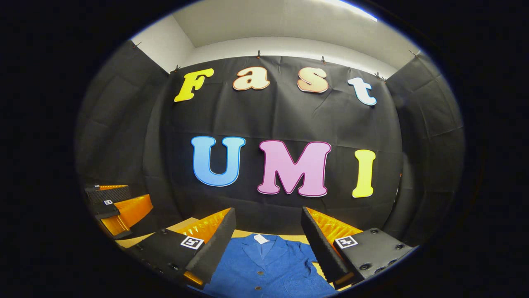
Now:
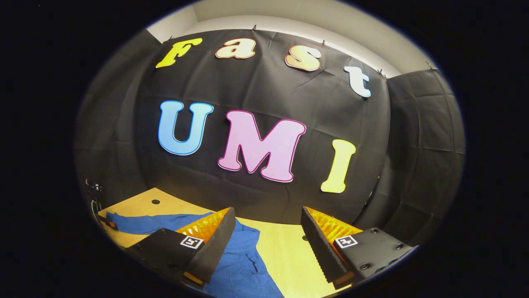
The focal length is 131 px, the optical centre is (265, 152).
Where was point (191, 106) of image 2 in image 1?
[224, 141]
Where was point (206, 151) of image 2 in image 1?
[242, 179]
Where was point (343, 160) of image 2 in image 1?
[367, 166]
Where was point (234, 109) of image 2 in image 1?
[266, 139]
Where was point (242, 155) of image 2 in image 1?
[280, 179]
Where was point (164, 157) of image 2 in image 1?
[202, 189]
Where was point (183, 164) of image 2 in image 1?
[223, 194]
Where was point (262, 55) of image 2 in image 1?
[277, 83]
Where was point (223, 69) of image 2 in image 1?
[245, 102]
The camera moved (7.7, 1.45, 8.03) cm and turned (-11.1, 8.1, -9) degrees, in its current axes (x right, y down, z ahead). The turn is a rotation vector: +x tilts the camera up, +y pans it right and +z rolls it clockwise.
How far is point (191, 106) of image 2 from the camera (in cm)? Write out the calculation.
Match in image 1: (224, 141)
Lens distortion: too large to triangulate
Depth by eye ≈ 58.1 cm
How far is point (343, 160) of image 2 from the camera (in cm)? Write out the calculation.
Match in image 1: (367, 166)
Lens distortion: too large to triangulate
Depth by eye ≈ 61.9 cm
